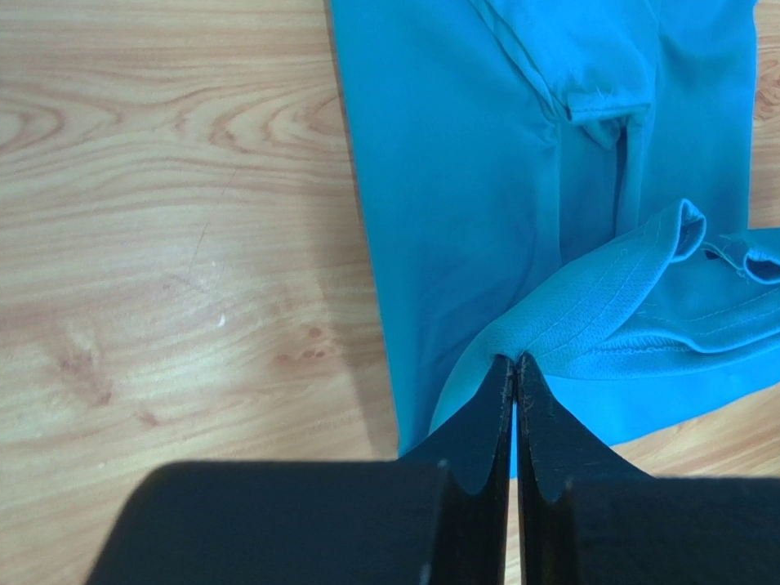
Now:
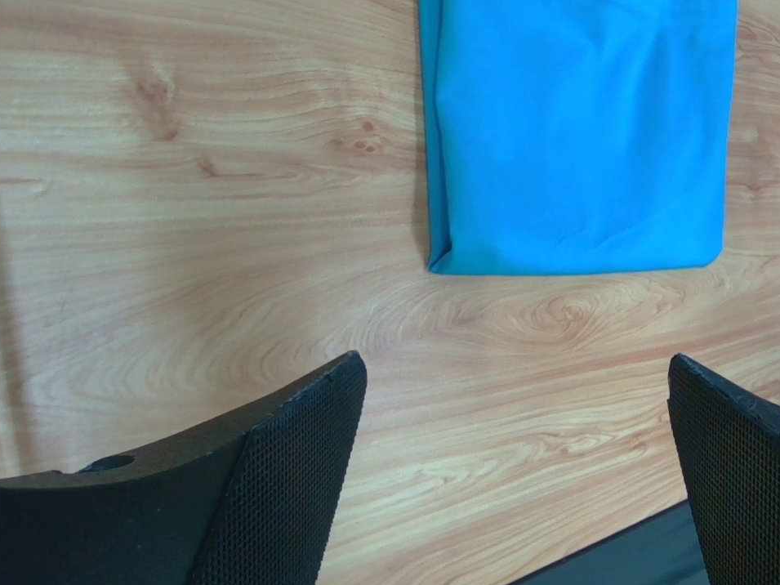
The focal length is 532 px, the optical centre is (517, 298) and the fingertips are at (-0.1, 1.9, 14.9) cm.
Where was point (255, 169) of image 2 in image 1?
[198, 407]
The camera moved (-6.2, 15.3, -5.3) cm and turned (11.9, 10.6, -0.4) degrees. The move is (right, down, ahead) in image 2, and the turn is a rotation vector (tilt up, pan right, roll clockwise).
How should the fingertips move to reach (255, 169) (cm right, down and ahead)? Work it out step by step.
Same point in image 1: (198, 407)
Lens distortion: small
Corrected for the turn = (198, 407) rotated by (-11.9, -10.6, 0.4) degrees = (11, 554)
Parallax in y = 554 - 169 = 385 px
Pixels from centre = 554 - 298 = 256 px
Depth = (focal length * move down - pixels from centre * move ahead) / parallax = (532 * 15.3 - 256 * (-5.3)) / 385 = (8139.6 - (-1356.8)) / 385 = 9496.4 / 385 = 24.7 cm
Right of the camera = (x - centre x) * depth / focal length = (255 - 517) * 24.7 / 532 = -12.2 cm
Down from the camera = (y - centre y) * depth / focal length = (169 - 298) * 24.7 / 532 = -6.0 cm
From the fingertips = (right, down, depth) - fingertips = (-12.2, -6.0, 24.7) - (-0.1, 1.9, 14.9) = (-12.1, -7.9, 9.8) cm
Would the fingertips close on that exact spot? no
